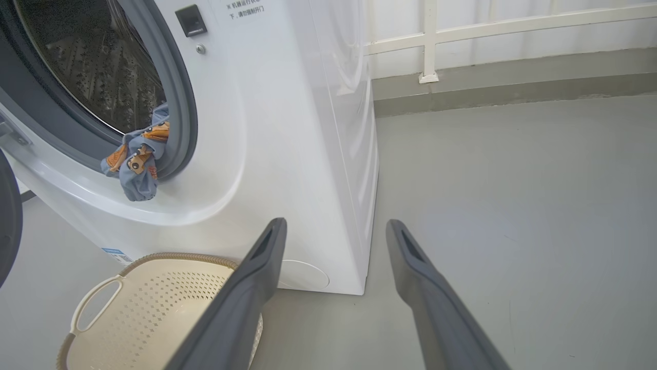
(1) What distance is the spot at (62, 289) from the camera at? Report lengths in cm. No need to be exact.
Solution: 64 cm
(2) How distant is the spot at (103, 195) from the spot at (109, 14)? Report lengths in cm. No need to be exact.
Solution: 41 cm
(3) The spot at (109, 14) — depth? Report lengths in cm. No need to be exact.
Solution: 51 cm
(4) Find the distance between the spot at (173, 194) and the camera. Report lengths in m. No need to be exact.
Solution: 0.38 m
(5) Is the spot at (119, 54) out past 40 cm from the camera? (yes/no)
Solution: yes
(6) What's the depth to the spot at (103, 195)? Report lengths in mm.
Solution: 414 mm
